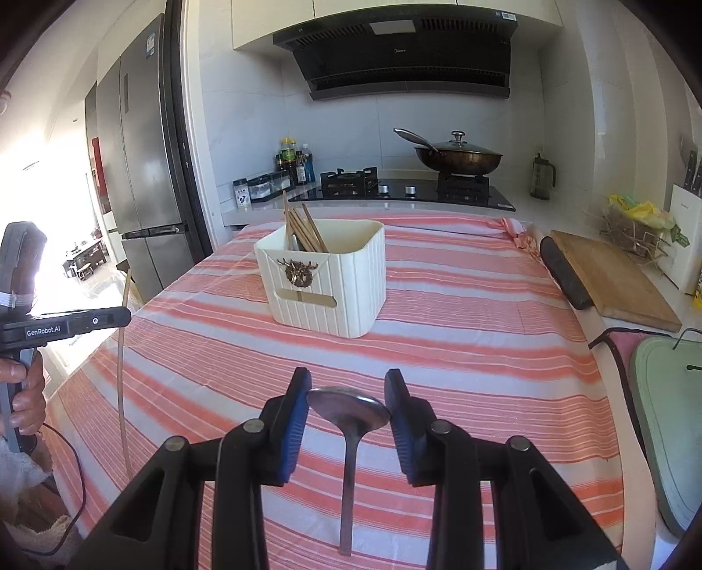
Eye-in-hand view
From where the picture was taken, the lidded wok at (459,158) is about 70.0 cm away.
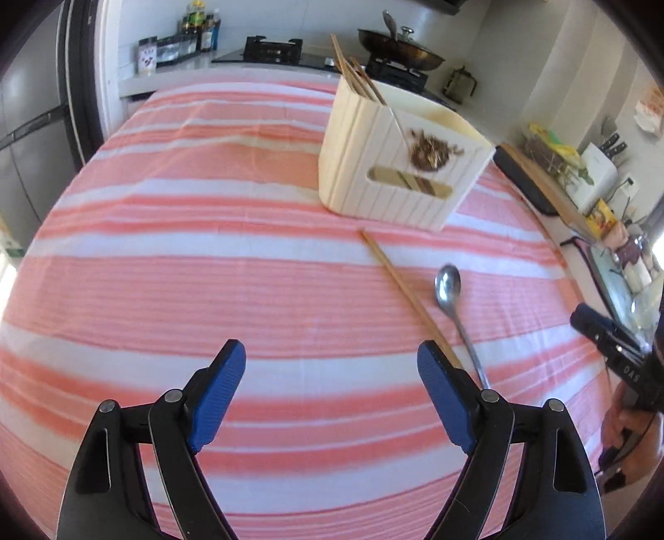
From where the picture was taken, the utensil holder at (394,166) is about 21.4 cm away.
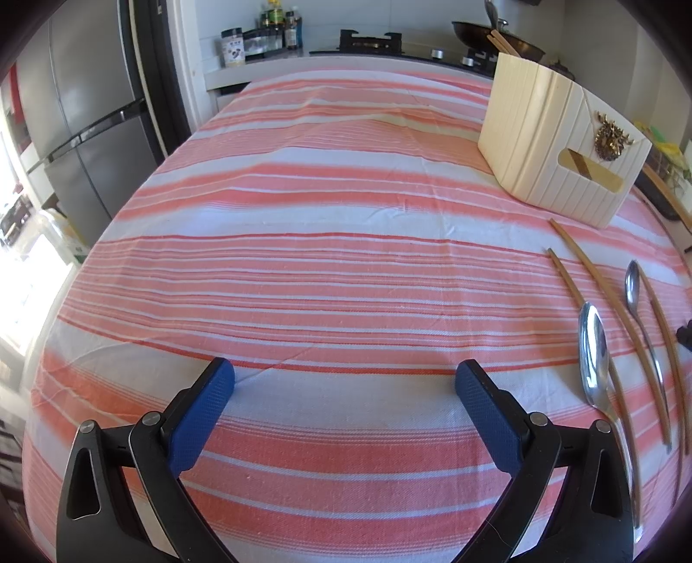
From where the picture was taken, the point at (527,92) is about 13.3 cm away.
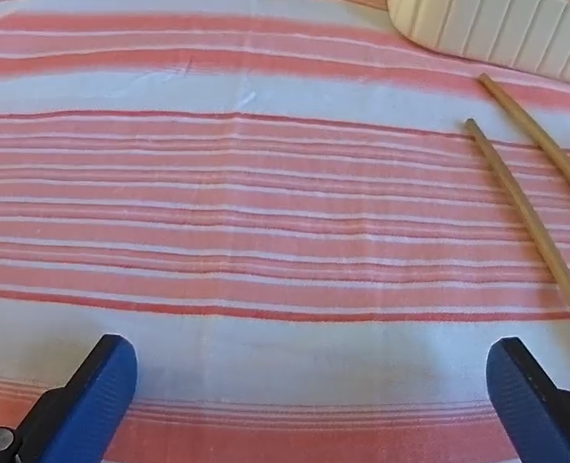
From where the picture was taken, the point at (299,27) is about 21.8 cm away.
